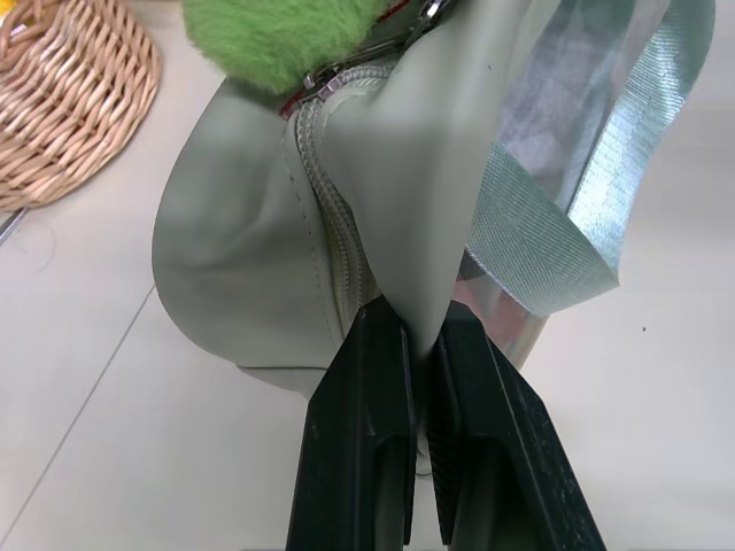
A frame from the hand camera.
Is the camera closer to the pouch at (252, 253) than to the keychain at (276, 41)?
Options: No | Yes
No
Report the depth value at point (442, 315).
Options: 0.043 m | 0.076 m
0.076 m
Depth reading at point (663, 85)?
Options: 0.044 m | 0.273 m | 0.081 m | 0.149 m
0.149 m
